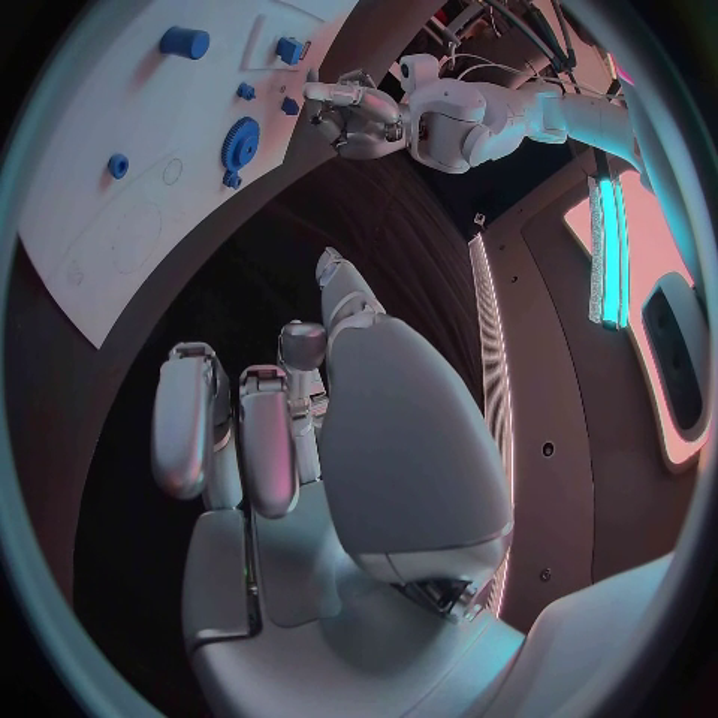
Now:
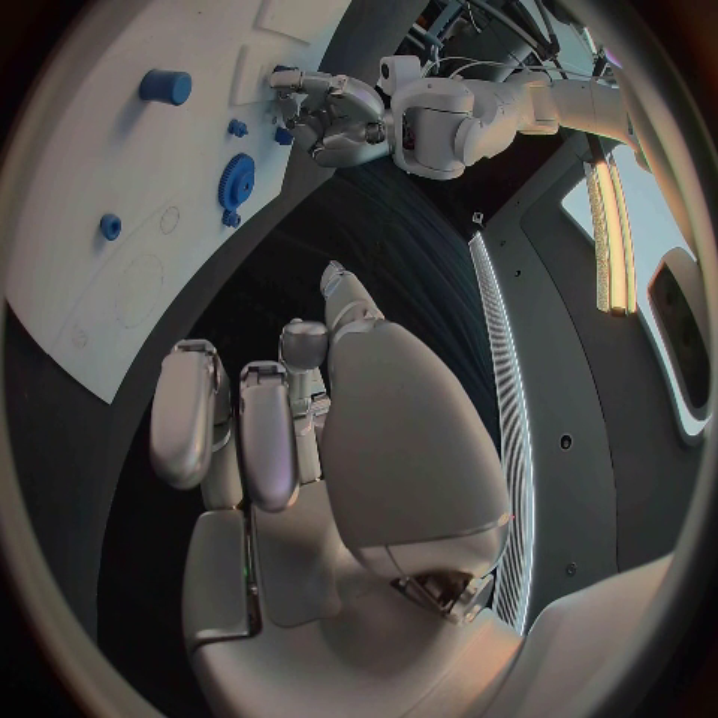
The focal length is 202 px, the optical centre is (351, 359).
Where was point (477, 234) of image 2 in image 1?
[478, 235]
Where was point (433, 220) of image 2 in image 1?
[434, 215]
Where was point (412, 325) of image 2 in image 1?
[404, 314]
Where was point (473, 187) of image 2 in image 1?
[477, 189]
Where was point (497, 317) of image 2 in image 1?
[490, 320]
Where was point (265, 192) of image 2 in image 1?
[268, 159]
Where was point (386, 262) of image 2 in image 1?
[384, 249]
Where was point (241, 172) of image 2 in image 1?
[246, 135]
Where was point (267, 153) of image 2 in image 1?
[272, 120]
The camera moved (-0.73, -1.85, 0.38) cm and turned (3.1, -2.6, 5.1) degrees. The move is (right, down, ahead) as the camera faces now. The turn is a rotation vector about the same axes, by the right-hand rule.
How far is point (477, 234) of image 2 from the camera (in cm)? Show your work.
Match in image 1: (478, 235)
Lens distortion: too large to triangulate
Depth by eye: about 256.3 cm
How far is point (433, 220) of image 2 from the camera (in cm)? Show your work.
Match in image 1: (434, 215)
Lens distortion: too large to triangulate
Depth by eye: about 192.8 cm
